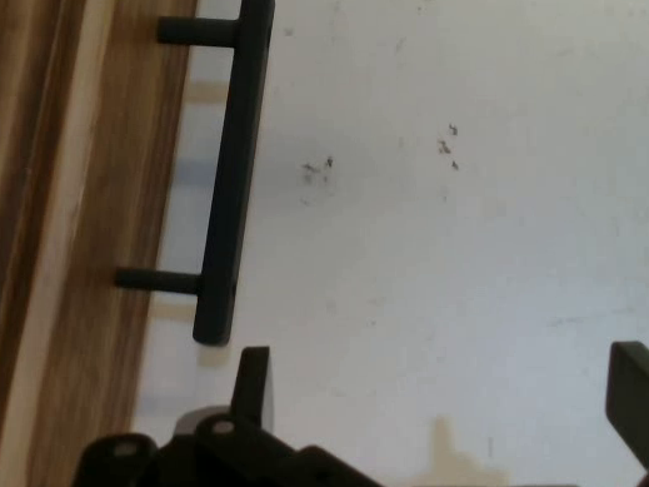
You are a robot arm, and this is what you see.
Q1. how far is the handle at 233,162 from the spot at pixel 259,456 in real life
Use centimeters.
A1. Roughly 24.4 centimetres

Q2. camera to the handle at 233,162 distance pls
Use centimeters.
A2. Roughly 35.0 centimetres

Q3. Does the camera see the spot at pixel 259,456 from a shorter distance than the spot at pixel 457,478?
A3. Yes

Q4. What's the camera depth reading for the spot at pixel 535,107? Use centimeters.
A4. Roughly 41.7 centimetres

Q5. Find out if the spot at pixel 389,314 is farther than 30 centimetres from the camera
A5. Yes

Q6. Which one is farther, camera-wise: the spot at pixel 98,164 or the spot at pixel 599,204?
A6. The spot at pixel 599,204

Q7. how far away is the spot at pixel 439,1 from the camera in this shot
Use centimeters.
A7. Roughly 43.8 centimetres

